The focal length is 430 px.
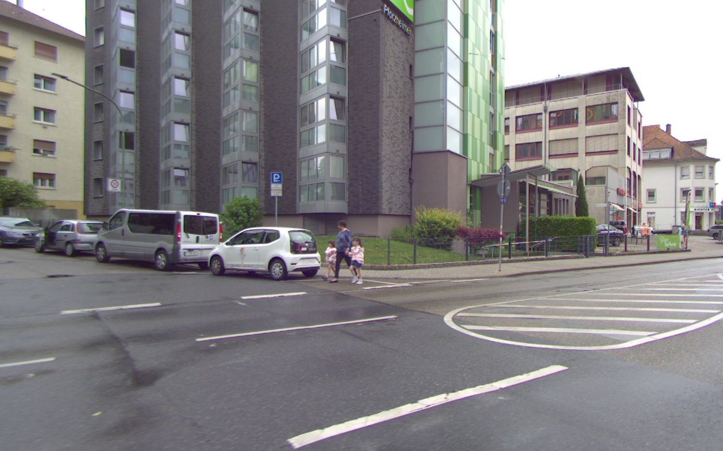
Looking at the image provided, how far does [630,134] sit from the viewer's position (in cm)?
4597

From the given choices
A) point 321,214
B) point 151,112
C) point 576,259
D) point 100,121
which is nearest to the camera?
point 576,259

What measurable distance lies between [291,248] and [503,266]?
23.4ft

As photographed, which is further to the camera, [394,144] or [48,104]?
[48,104]

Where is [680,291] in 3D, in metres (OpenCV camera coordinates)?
(6.79, 1.35, 8.80)

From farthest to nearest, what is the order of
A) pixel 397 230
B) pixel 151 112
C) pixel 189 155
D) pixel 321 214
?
pixel 151 112
pixel 189 155
pixel 321 214
pixel 397 230

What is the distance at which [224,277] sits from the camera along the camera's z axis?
1201cm

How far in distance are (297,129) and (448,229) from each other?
941 centimetres

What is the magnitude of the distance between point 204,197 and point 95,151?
42.7ft

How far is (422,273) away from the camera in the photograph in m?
13.1

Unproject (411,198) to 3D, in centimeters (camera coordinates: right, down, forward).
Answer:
(266, -133, 2236)

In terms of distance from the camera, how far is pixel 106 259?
16.4 meters

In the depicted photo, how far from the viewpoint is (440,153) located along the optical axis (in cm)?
2154

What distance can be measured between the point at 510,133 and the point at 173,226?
41904mm

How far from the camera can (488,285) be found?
33.5ft

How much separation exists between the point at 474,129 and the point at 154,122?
2041 cm

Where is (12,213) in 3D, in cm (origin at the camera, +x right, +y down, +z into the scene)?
(-2225, -76, 2884)

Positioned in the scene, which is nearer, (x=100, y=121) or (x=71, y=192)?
(x=100, y=121)

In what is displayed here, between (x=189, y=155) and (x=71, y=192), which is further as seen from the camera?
(x=71, y=192)

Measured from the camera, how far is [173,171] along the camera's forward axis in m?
29.5

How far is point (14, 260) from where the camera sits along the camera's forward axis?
15.0m

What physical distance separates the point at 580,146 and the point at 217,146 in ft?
117

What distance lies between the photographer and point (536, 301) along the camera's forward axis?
7.92m
